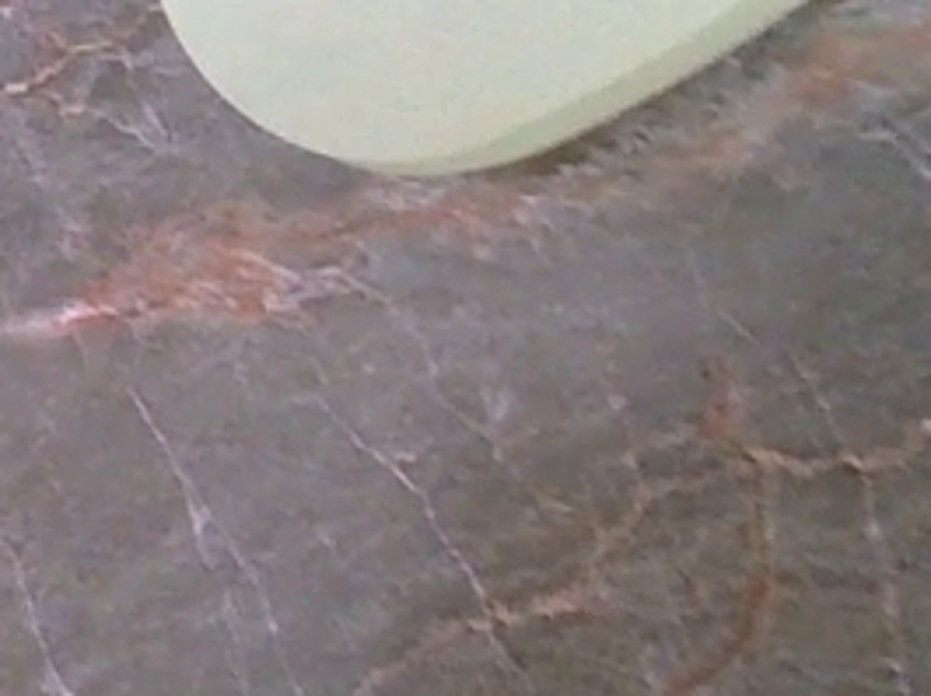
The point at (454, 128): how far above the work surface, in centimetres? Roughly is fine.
2 centimeters
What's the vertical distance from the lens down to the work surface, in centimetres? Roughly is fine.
12 centimeters
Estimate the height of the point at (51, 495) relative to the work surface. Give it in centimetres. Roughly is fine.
0 centimeters
